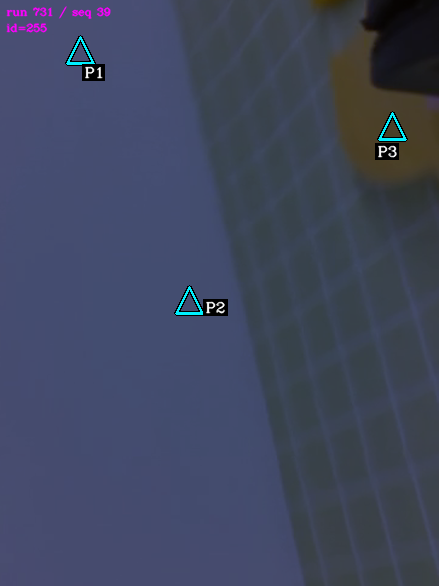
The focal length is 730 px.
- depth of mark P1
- It's 65.4 cm away.
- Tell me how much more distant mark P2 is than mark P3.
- Mark P2 is farther by 13.3 cm.
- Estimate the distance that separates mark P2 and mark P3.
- Estimated: 22.5 cm.
